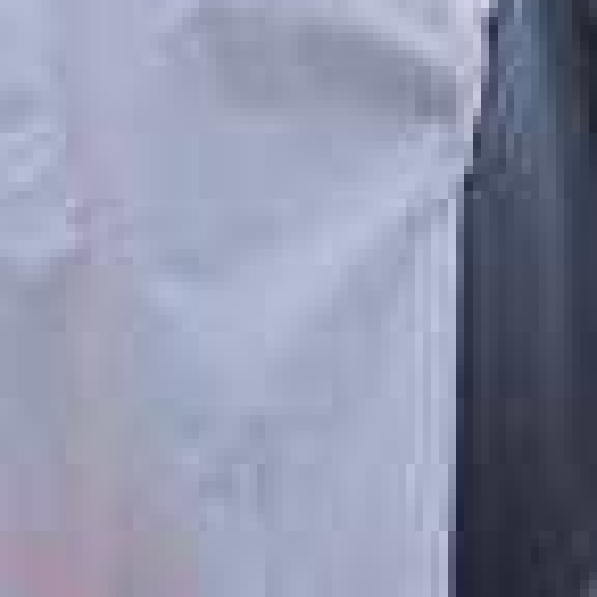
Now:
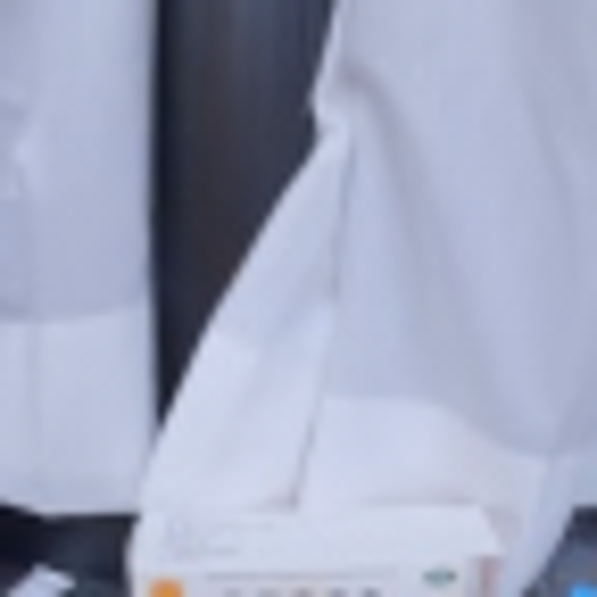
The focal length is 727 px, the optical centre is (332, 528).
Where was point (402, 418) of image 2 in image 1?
out of view
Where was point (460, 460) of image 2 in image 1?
out of view
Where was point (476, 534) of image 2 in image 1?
out of view
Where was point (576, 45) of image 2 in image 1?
out of view
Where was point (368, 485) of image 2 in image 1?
out of view
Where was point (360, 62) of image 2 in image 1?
out of view
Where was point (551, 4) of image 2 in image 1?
out of view
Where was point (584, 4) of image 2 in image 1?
out of view
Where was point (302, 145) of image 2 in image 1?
out of view
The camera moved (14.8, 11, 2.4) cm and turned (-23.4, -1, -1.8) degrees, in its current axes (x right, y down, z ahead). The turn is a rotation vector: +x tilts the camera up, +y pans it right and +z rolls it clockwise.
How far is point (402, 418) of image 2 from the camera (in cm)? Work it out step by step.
Same point in image 1: out of view, so can't triangulate
Estimated depth: about 38.1 cm
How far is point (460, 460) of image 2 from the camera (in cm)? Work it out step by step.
Same point in image 1: out of view, so can't triangulate
Estimated depth: about 38.5 cm
